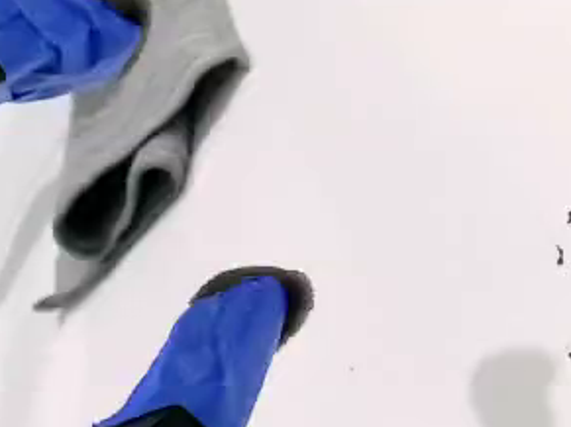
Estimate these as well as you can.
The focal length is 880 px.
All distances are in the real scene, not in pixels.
Measure the spot at pixel column 161, row 126 to the spot at pixel column 534, row 124, straight line.
=> Roughly 0.223 m
Pick the farther one: the spot at pixel column 161, row 126 or the spot at pixel column 534, row 124.
=> The spot at pixel column 161, row 126
What distance separates the spot at pixel column 8, row 161 from the camera?
=> Roughly 0.692 m
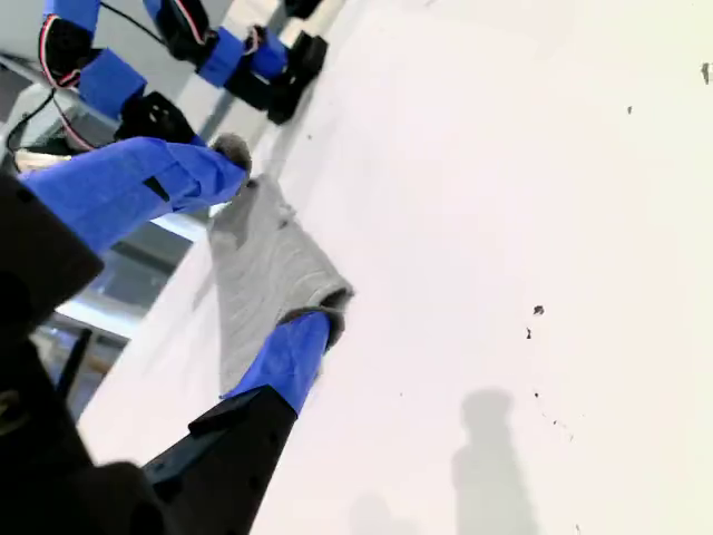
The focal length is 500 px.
Measure the spot at pixel column 623, row 65 to the spot at pixel column 682, row 314, straight line.
=> Roughly 0.118 m
Pick the farther one: the spot at pixel column 462, row 479 or the spot at pixel column 316, row 386.
=> The spot at pixel column 316, row 386
What distance separates the spot at pixel column 682, row 314 from the camera?
=> Roughly 0.136 m
